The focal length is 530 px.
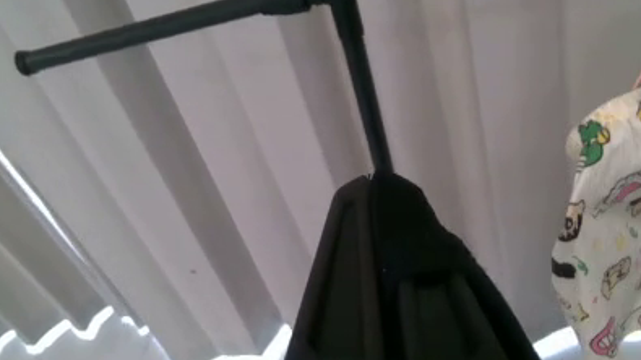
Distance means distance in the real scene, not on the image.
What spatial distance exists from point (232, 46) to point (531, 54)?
0.550 m

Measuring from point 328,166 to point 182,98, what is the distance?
341mm

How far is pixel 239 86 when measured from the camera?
1.079 metres

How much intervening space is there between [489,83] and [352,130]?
30.1 centimetres

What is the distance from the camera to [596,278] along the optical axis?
47.7 cm

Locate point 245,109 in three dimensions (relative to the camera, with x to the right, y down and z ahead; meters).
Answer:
(-0.158, -0.147, 1.118)

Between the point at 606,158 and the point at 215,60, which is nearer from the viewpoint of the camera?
the point at 606,158

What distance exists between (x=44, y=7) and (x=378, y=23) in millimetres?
624

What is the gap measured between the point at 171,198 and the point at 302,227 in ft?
1.070

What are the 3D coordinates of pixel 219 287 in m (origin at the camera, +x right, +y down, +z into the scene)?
(-0.278, 0.294, 1.436)

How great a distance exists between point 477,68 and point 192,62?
21.67 inches

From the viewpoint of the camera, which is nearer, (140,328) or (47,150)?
(47,150)

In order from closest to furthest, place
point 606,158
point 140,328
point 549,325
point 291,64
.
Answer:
point 606,158 < point 291,64 < point 549,325 < point 140,328

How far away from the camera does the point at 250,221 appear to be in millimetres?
1308

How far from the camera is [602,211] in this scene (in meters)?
0.461

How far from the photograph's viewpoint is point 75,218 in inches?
54.72

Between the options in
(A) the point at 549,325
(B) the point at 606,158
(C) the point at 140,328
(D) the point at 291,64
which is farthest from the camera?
(C) the point at 140,328

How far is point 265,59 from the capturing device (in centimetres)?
103.7

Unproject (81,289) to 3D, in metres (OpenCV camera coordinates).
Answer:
(-0.796, 0.364, 1.746)

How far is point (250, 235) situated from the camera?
1.319 m

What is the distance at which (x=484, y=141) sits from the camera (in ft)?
3.584

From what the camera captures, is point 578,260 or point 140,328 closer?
point 578,260

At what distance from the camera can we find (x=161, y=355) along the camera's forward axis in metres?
1.609
